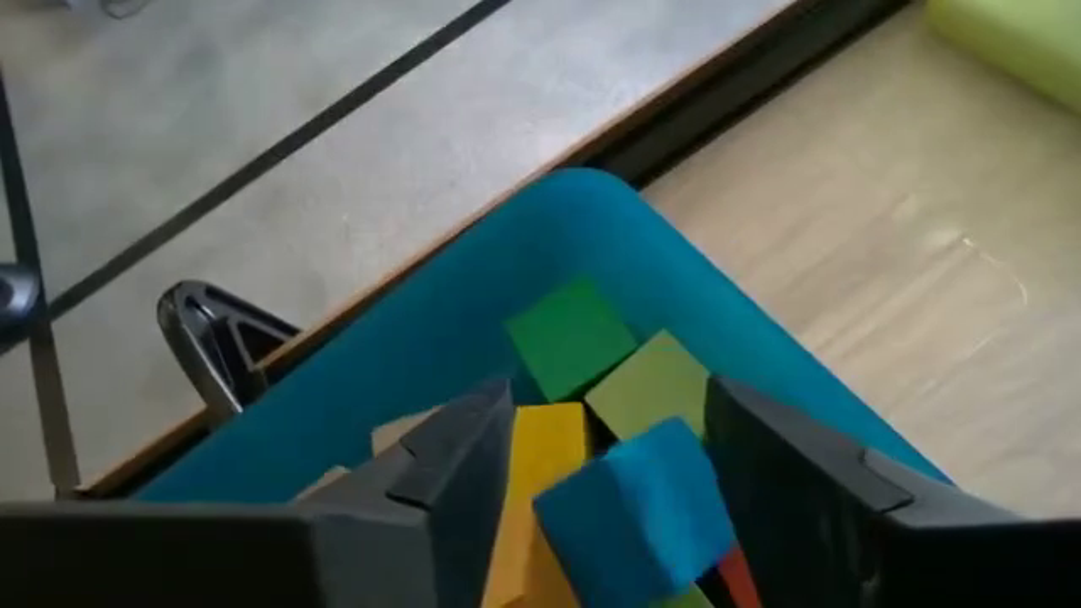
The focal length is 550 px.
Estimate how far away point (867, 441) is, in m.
0.104
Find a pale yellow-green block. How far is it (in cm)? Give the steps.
Position in the image: (651, 390)
Opposite edges: (618, 436), (700, 365)
Apparent size = sqrt((700 - 618)**2 + (436 - 365)**2) = 108 px
Real size ~ 2.9 cm
Depth = focal length * real size / apparent size = 550 * 2.9 / 108 = 14.8 cm
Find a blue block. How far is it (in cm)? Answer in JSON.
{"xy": [632, 515], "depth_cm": 11.5}
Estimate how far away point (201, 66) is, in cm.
174.2
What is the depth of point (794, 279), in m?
0.183
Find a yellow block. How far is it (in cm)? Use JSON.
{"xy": [537, 439], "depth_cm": 14.6}
